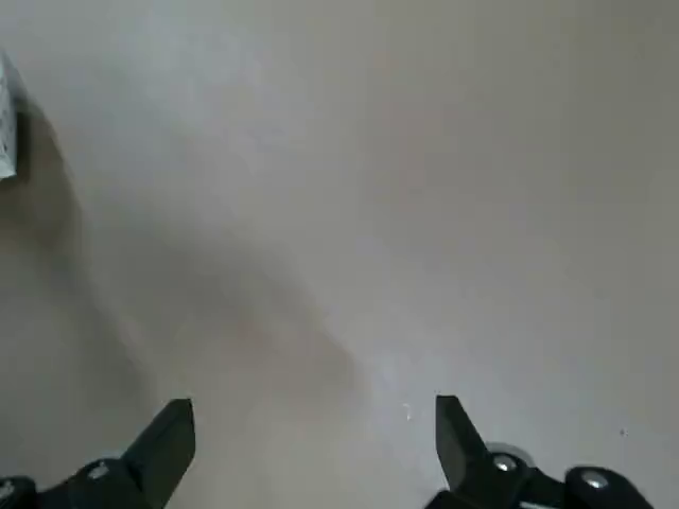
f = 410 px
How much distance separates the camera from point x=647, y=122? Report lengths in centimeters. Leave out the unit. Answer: 30.7
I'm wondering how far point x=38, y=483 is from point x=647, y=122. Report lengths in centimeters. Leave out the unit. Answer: 46.4
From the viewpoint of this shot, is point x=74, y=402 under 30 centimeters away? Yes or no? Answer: Yes
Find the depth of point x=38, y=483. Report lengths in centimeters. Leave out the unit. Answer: 22.5
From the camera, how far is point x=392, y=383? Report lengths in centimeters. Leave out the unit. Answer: 25.6
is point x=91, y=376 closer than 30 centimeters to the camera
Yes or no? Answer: Yes
